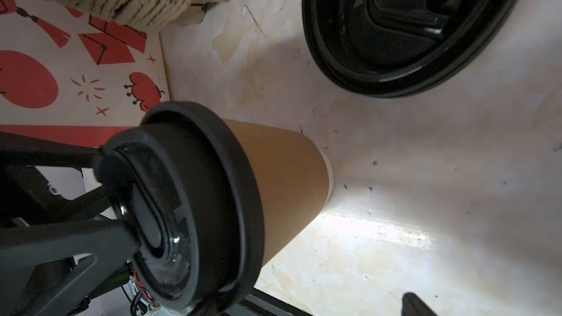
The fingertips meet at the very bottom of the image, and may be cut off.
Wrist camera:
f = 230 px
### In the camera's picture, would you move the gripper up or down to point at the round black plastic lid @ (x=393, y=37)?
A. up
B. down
A. up

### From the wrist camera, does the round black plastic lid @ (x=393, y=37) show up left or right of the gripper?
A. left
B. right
B. right

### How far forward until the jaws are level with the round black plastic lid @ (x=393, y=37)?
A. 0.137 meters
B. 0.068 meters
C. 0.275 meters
B. 0.068 meters

